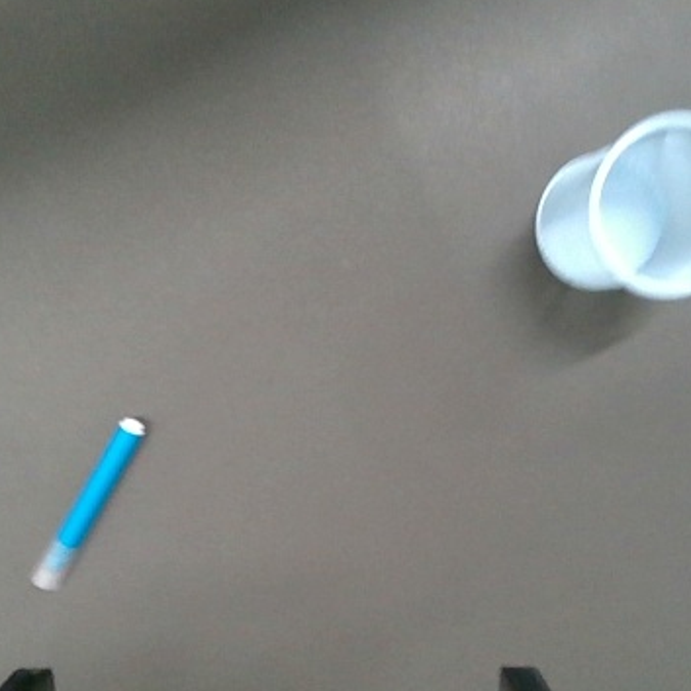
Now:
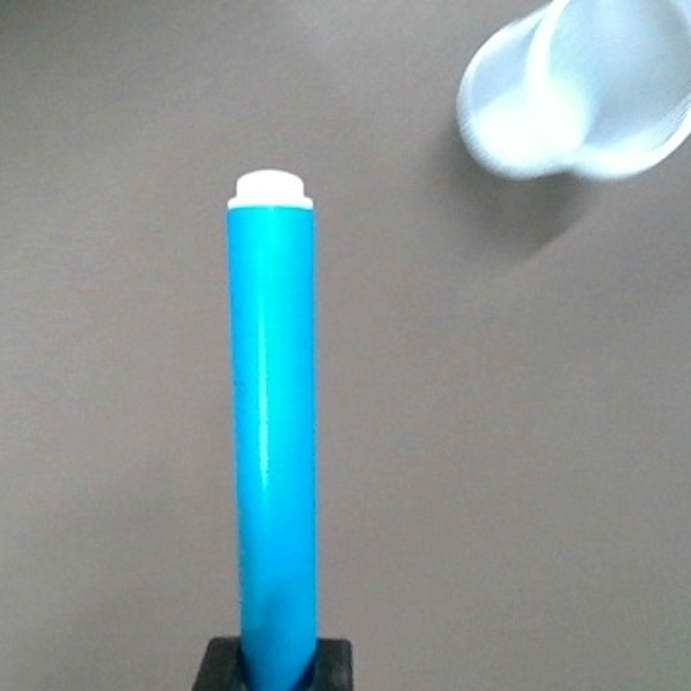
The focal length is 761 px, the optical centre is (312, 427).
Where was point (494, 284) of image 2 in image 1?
[545, 380]
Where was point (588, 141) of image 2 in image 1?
[647, 265]
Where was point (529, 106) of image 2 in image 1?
[588, 226]
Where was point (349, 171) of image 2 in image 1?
[427, 260]
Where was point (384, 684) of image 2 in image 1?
out of view
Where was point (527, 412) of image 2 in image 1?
[561, 502]
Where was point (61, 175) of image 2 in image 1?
[180, 228]
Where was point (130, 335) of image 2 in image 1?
[212, 372]
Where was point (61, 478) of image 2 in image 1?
[129, 487]
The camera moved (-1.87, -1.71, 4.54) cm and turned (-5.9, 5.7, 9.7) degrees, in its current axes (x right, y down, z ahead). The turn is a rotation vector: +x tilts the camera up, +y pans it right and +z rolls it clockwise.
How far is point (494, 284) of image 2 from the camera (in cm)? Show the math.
In image 1: (545, 380)
Lens distortion: small
Corrected for the turn = (545, 380) rotated by (5.9, -5.7, -9.7) degrees = (450, 271)
Shift in x = 450 - 494 = -44 px
Pixels from centre = 450 - 312 = 138 px
Depth = (focal length * move right - pixels from centre * move ahead) / shift = (761 * (-1.87) - 138 * 4.54) / (-44) = (-1423.07 - 626.52) / (-44) = -2049.59 / (-44) = 46.6 cm
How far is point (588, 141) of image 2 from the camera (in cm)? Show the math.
In image 1: (647, 265)
Lens distortion: small
Corrected for the turn = (647, 265) rotated by (5.9, -5.7, -9.7) degrees = (531, 141)
Shift in x = 531 - 588 = -57 px
Pixels from centre = 531 - 312 = 219 px
Depth = (focal length * move right - pixels from centre * move ahead) / shift = (761 * (-1.87) - 219 * 4.54) / (-57) = (-1423.07 - 994.26) / (-57) = -2417.33 / (-57) = 42.4 cm
